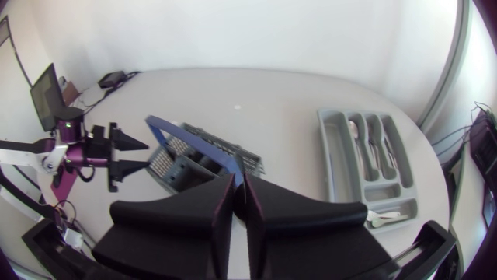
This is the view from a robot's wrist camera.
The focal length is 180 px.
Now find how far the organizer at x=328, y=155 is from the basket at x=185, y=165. 348 millimetres
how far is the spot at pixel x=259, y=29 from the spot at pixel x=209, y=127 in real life 446 millimetres
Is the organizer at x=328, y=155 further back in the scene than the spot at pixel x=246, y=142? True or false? False
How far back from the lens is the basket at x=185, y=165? 393 millimetres
